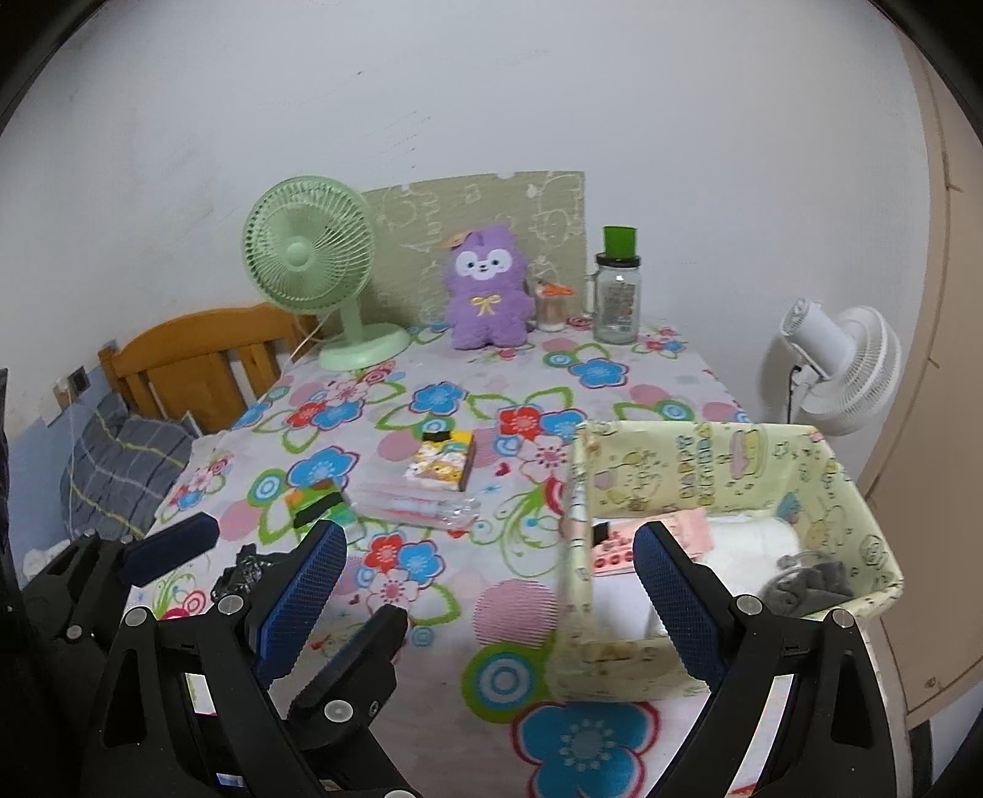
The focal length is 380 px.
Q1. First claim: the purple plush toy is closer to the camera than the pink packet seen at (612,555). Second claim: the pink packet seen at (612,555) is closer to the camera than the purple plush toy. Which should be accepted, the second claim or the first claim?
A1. the second claim

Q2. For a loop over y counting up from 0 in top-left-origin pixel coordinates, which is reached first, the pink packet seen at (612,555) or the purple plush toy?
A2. the purple plush toy

